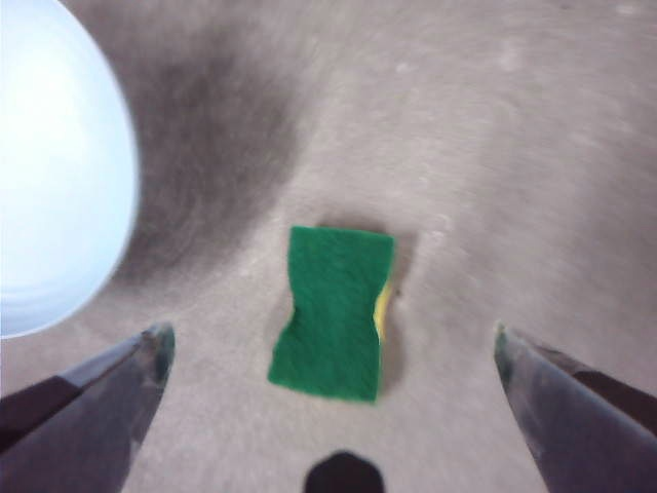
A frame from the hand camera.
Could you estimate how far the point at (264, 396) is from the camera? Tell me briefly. Around 300 millimeters.
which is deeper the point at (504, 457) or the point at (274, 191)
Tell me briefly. That would be the point at (274, 191).
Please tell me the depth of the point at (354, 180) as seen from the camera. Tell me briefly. 322 millimeters.
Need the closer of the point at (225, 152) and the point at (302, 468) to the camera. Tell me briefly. Should be the point at (302, 468).
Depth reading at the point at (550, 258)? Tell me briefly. 288 millimeters, roughly.
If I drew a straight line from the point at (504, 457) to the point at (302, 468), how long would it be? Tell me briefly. approx 120 millimeters
